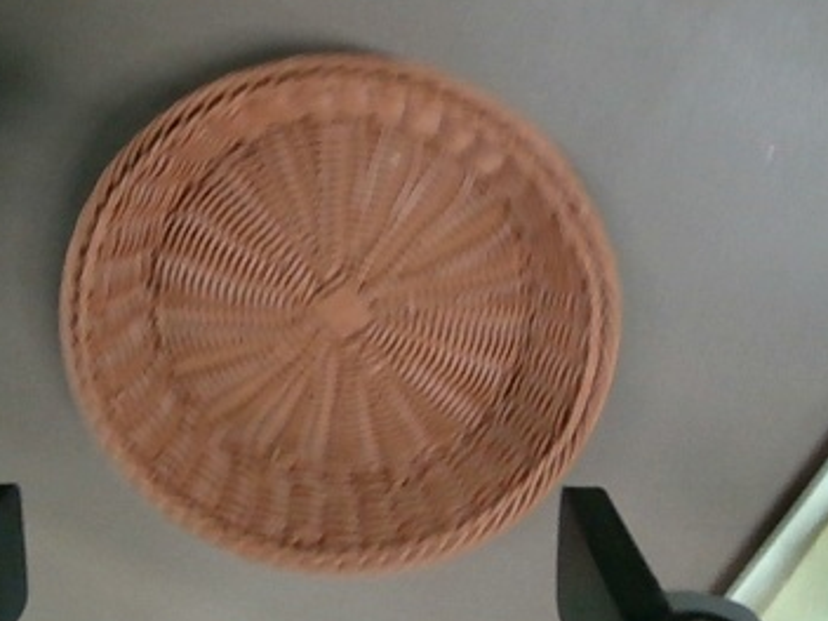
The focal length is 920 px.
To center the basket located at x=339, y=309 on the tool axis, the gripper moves 0.1 centimetres left and 6.4 centimetres down.
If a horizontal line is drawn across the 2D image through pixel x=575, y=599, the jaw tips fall above it.
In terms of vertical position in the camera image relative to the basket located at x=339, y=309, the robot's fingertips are further down.
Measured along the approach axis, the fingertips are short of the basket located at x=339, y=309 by 35.0 centimetres.
